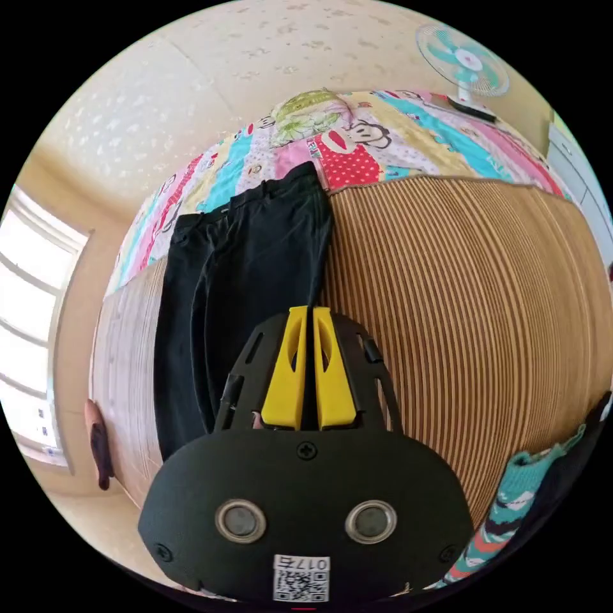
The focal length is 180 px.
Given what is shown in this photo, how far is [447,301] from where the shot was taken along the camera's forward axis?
151mm

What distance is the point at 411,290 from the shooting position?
166mm

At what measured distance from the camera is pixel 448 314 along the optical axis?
0.487 ft

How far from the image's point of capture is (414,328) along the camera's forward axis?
0.16 m

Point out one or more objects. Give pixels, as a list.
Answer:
- window (25,332)
- colourful cartoon quilt (357,140)
- fan (463,64)
- mat (460,306)
- pants (255,255)

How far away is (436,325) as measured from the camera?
0.15m

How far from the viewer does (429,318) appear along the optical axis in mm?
154
